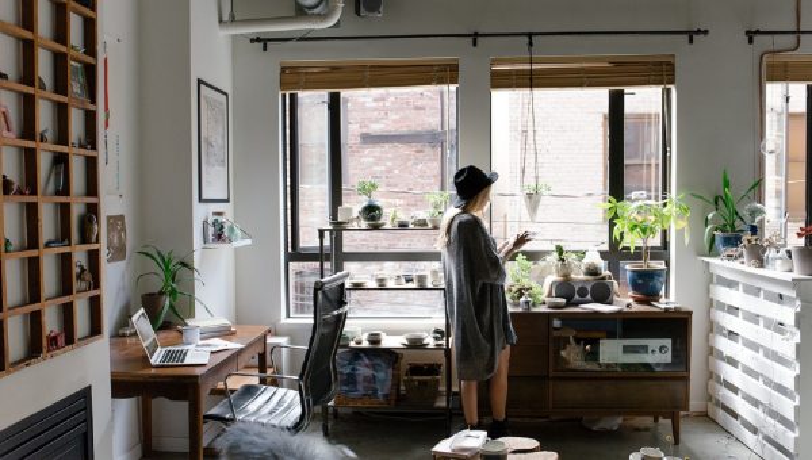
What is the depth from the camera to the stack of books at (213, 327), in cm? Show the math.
Edge pixels: (188, 324), (232, 322)
Real size across the line of sight ≈ 22.6 cm
Size in the image = √((232 - 188)² + (324 - 322)²) = 44 px
Focal length ≈ 710 px
Depth = focal length · real size / size in the image = 710 · 22.6 / 44 = 364.7 cm
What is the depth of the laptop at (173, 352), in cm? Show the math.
Edge pixels: (131, 316), (207, 364)
Real size across the line of sight ≈ 39.6 cm
Size in the image = √((207 - 131)² + (364 - 316)²) = 90 px
Depth = focal length · real size / size in the image = 710 · 39.6 / 90 = 312.4 cm
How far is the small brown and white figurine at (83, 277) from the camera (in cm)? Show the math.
Edge pixels: (80, 260), (84, 290)
Real size across the line of sight ≈ 10.4 cm
Size in the image = √((84 - 80)² + (290 - 260)²) = 30 px
Depth = focal length · real size / size in the image = 710 · 10.4 / 30 = 246.1 cm
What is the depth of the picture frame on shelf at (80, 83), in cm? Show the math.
Edge pixels: (78, 62), (79, 98)
Real size across the line of sight ≈ 12.4 cm
Size in the image = √((79 - 78)² + (98 - 62)²) = 36 px
Depth = focal length · real size / size in the image = 710 · 12.4 / 36 = 244.6 cm
